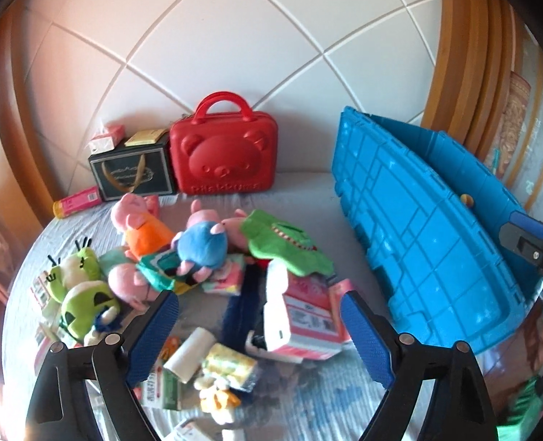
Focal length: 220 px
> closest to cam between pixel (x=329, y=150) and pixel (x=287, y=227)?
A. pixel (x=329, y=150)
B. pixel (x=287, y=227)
B
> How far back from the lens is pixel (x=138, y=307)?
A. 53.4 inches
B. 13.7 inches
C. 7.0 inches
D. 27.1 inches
B
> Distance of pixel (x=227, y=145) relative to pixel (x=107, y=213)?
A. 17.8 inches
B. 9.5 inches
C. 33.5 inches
A
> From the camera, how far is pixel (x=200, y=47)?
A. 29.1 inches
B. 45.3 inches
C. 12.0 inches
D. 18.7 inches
D
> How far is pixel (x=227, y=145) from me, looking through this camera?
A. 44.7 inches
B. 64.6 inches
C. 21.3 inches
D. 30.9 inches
C
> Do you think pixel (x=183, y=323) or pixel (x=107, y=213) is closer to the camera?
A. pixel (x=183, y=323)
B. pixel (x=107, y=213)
A
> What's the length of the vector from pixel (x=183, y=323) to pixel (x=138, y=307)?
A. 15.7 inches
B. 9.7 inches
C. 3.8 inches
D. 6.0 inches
C
